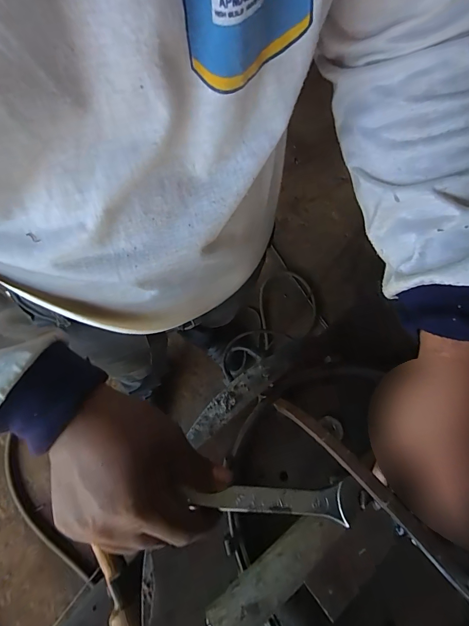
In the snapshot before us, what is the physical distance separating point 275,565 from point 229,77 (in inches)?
12.84

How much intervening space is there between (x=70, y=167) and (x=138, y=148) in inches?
1.58

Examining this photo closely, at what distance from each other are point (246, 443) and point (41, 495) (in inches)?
40.04

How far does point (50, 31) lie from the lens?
13.8 centimetres

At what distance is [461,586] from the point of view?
0.771 feet

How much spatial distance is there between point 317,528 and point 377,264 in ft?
3.72

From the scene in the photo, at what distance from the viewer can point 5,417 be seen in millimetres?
246

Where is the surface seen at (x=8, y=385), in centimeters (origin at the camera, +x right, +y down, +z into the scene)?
(-14.2, 4.4, 23.7)

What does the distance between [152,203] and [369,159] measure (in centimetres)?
15.0

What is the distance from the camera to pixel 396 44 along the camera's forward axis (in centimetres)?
20.5

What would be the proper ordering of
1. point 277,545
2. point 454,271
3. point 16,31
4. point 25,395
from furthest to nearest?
point 277,545 > point 25,395 > point 454,271 > point 16,31

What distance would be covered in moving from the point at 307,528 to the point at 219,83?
1.029 ft

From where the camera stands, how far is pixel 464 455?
0.789ft

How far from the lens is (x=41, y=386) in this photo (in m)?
0.25

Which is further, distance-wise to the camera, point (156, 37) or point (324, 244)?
point (324, 244)

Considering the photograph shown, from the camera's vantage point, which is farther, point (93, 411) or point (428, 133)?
point (93, 411)

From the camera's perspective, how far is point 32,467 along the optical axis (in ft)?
3.69

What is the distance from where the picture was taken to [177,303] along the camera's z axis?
0.958ft

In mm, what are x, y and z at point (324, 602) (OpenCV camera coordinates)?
(56, 177, 242)

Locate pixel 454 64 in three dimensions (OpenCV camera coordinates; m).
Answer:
(0.127, -0.144, 0.204)

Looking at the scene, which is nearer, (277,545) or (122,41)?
(122,41)

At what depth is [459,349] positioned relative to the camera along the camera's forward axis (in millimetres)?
225

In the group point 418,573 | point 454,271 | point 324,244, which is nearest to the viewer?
point 454,271
